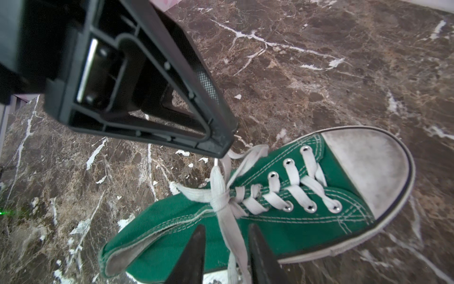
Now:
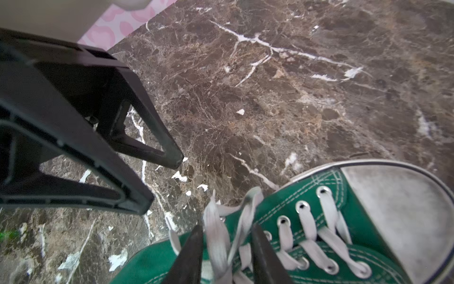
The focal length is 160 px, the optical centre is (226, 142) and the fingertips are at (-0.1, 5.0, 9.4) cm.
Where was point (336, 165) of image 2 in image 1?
[317, 132]
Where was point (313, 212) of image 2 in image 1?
[297, 165]
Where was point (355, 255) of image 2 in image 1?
[329, 194]
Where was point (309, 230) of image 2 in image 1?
[293, 178]
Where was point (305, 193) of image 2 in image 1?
[291, 152]
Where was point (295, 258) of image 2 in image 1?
[282, 198]
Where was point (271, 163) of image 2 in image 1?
[264, 138]
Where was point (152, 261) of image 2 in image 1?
[161, 209]
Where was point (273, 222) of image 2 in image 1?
[264, 176]
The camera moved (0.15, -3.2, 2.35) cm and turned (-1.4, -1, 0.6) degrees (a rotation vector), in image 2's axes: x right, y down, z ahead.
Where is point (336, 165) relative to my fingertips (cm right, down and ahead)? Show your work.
Same point in image 1: (317, 132)
Lens distortion: small
Without the rotation = (317, 132) rotated by (1.4, 1, -0.6) degrees = (321, 127)
Shift in y = 127 − 165 = -38 px
Pixels from centre = 127 − 142 = -15 px
Depth = (focal length × move down − pixels from centre × move ahead) / shift = (160 × (-3.2) − (-15) × 2.35) / (-38) = (-512 − (-35.25)) / (-38) = -476.75 / (-38) = 12.5 cm
Right of the camera = (x − centre x) × depth / focal length = (336 − 226) × 12.5 / 160 = 8.6 cm
Down from the camera = (y − centre y) × depth / focal length = (165 − 142) × 12.5 / 160 = 1.8 cm
Offset = (right, down, depth) − fingertips = (8.6, 1.8, 12.5) − (-0.1, 5.0, 9.4) = (8.7, -3.2, 3.1) cm
Between the fingers? no
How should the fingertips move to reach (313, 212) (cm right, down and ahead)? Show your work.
Same point in image 1: (297, 165)
Lens distortion: small
Without the rotation = (297, 165) rotated by (1.4, 1, -0.6) degrees = (300, 160)
Shift in y = 160 − 212 = -52 px
Pixels from centre = 160 − 142 = 18 px
Depth = (focal length × move down − pixels from centre × move ahead) / shift = (160 × (-3.2) − 18 × 2.35) / (-52) = (-512 − 42.3) / (-52) = -554.3 / (-52) = 10.7 cm
Right of the camera ≈ 5.9 cm
Down from the camera ≈ 4.4 cm
Offset = (right, down, depth) − fingertips = (5.9, 4.4, 10.7) − (-0.1, 5.0, 9.4) = (6.0, -0.6, 1.3) cm
Between the fingers? no
